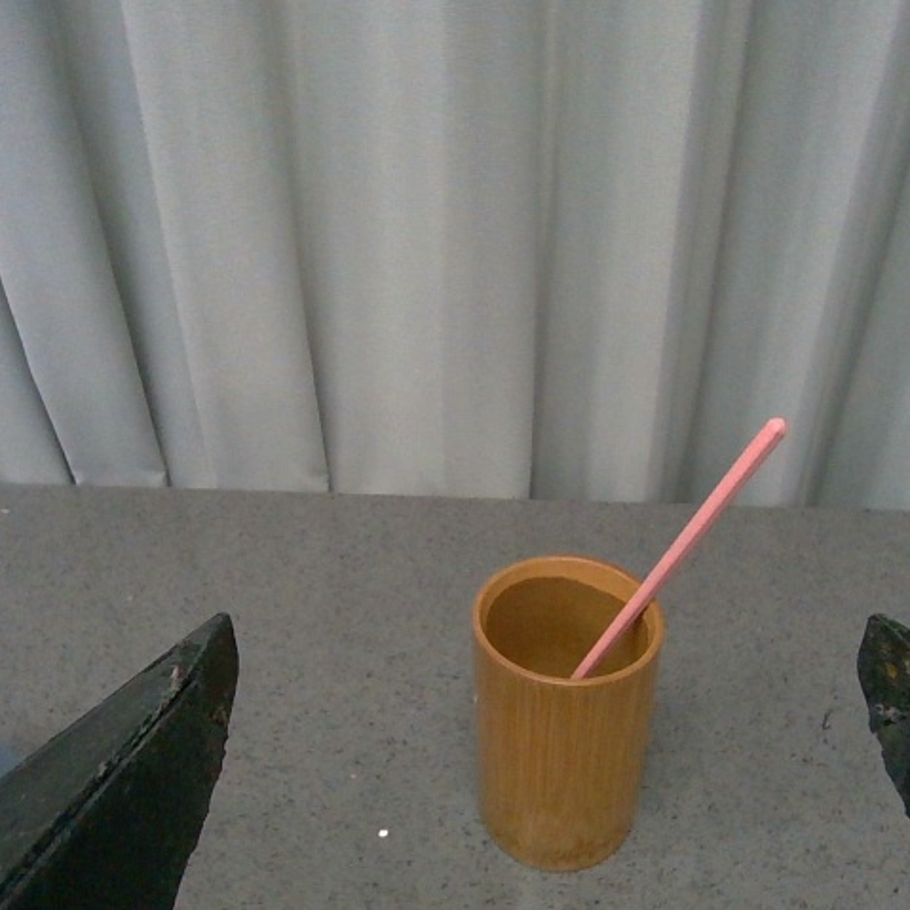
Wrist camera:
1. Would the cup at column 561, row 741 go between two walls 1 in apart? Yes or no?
No
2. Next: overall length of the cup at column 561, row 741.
About 15 cm.
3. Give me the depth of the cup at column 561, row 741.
31 cm or so.
